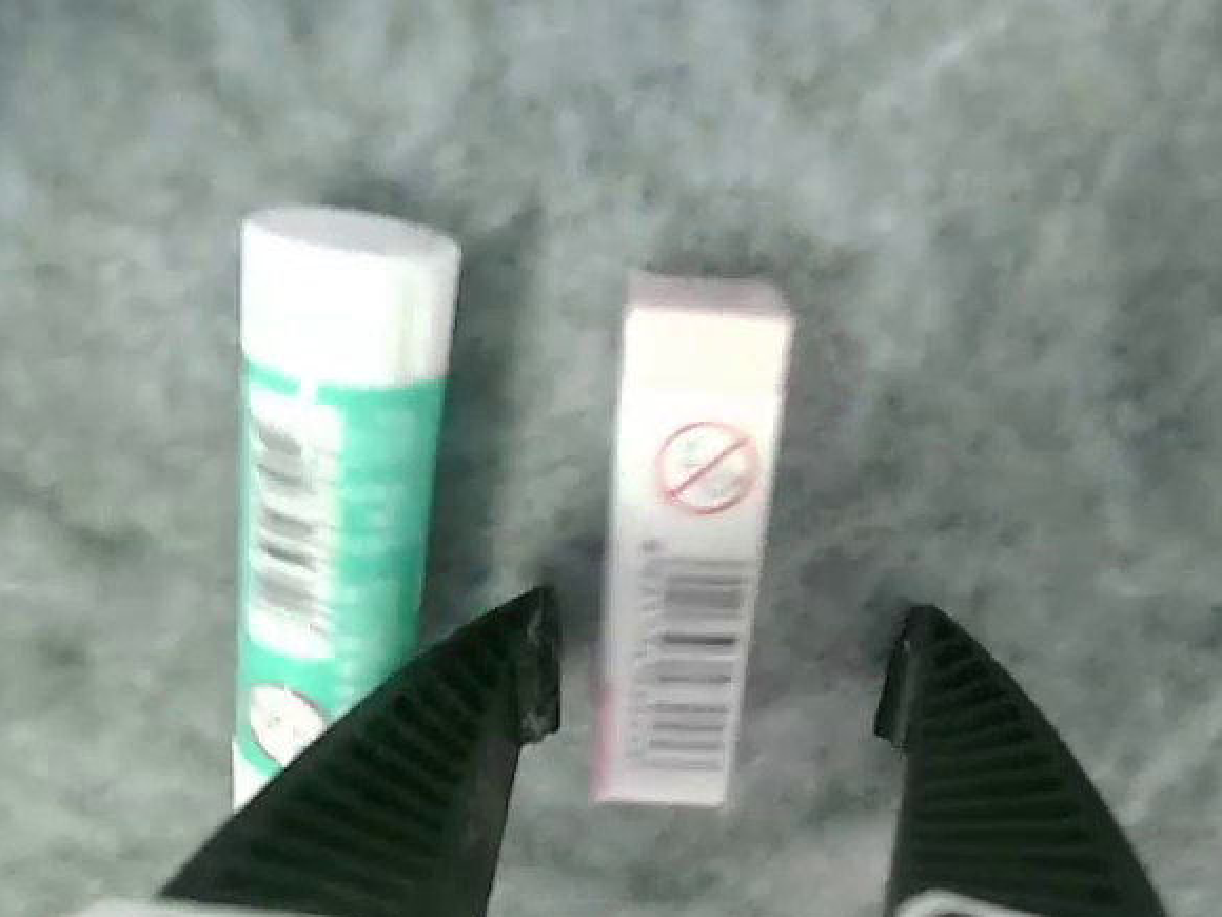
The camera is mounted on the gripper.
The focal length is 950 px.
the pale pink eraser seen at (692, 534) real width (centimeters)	1.6
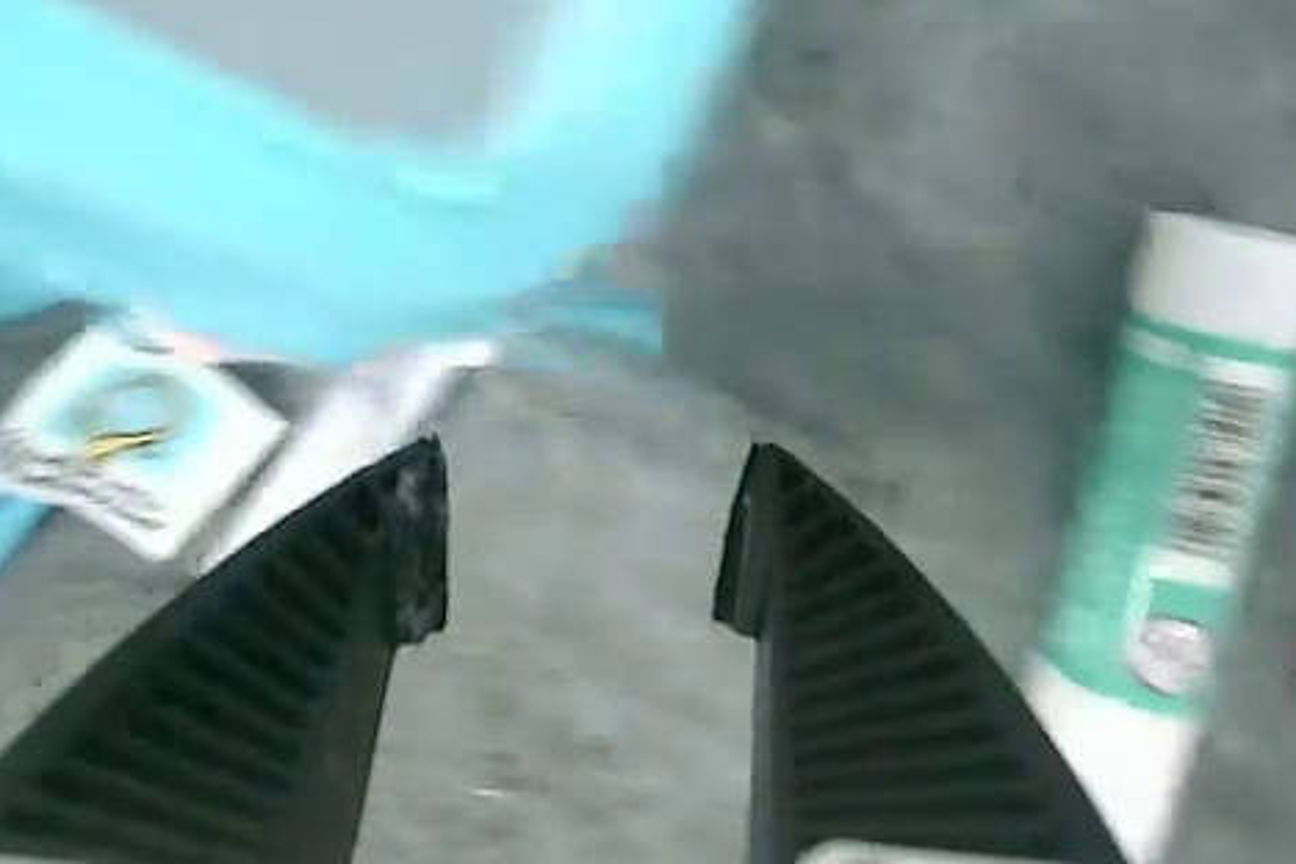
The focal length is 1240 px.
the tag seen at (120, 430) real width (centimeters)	2.9
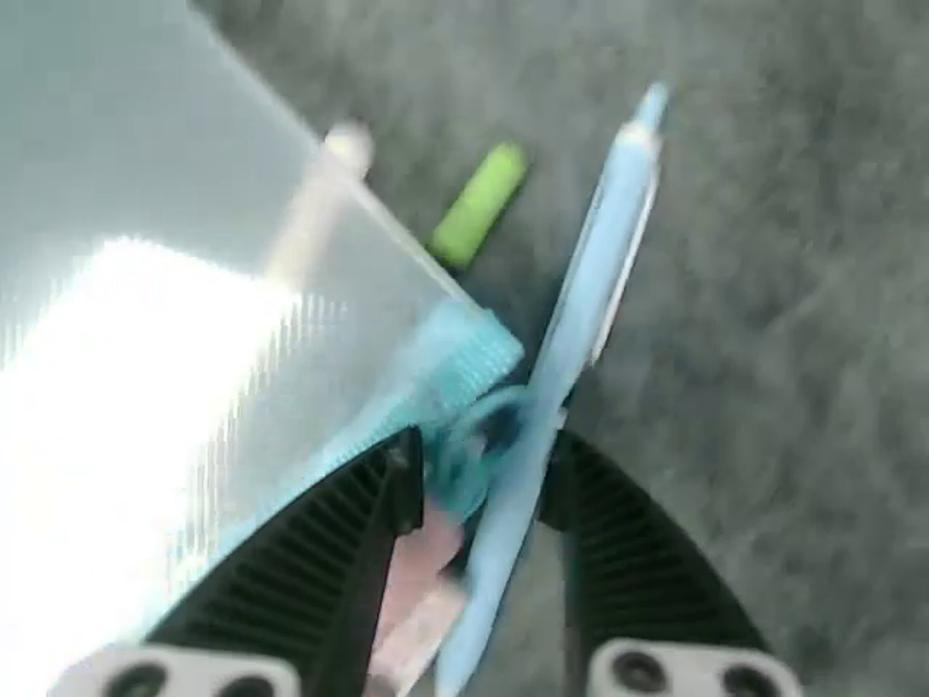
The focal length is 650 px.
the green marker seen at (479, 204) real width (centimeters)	1.0
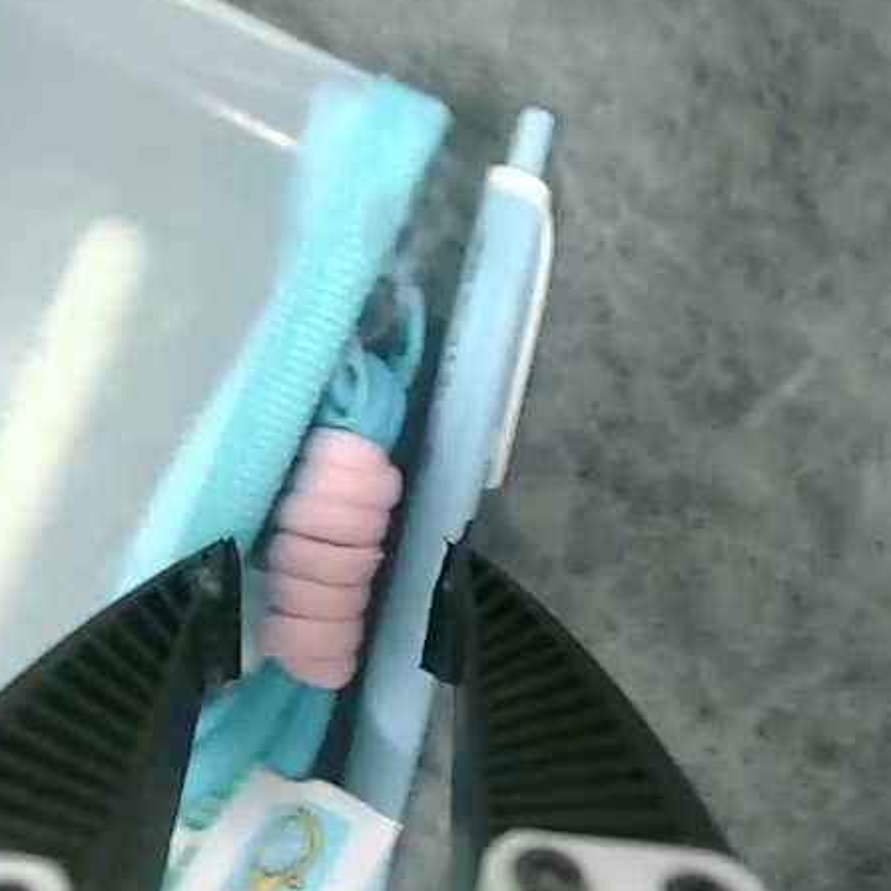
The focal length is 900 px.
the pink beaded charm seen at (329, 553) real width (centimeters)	1.7
